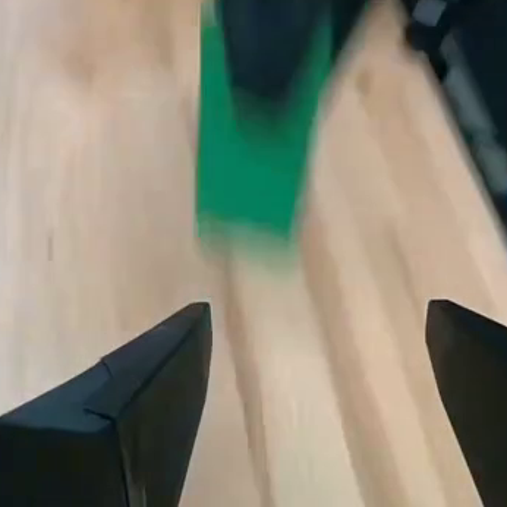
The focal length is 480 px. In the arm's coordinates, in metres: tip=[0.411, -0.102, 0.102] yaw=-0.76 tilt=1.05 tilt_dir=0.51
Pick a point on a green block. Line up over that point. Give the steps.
Green block: at (248, 141)
Spot straight below the gripper: (183, 435)
Error right in the picture: about -0.024 m (measured parallel to the ground, though from here the point appears right of the landing spot)
Error up in the picture: about 0.040 m
Picture right, in the arm's axes = (cos(yaw), sin(yaw)) = (cos(-0.76), sin(-0.76)) = (0.725, -0.689)
Picture up, in the arm's axes = (-sin(yaw), cos(yaw)) = (0.689, 0.725)
Move = error right * picture right + error up * picture up = -0.024 * (0.725, -0.689) + 0.040 * (0.689, 0.725) = (0.010, 0.046) m
Target = tip + move = (0.411, -0.102) + (0.010, 0.046) = (0.421, -0.056) m
Distance to move = sqrt(0.010^2 + 0.046^2) = 0.047 m
Lined up before moving (within 0.02 m)? 0.047 >= 0.02, so no
